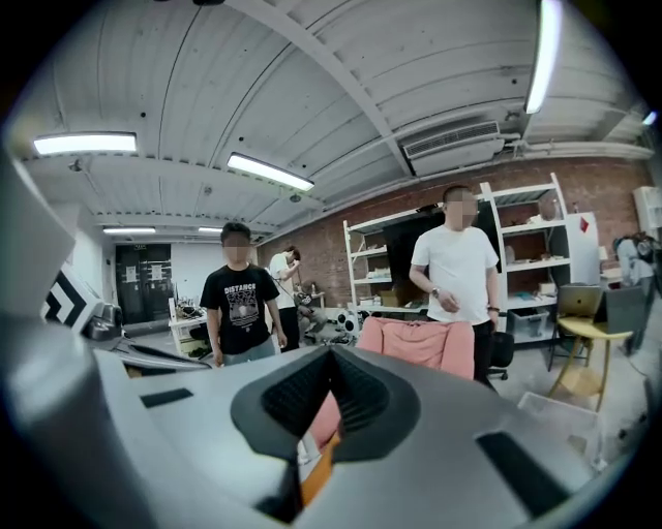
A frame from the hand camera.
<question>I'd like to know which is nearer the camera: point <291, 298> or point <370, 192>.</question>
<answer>Point <291, 298>.</answer>
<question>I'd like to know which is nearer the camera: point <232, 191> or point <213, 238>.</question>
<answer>Point <232, 191>.</answer>
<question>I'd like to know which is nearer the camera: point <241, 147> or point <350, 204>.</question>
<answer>Point <241, 147>.</answer>
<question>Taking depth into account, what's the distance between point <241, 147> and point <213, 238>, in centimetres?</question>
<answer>369 cm.</answer>
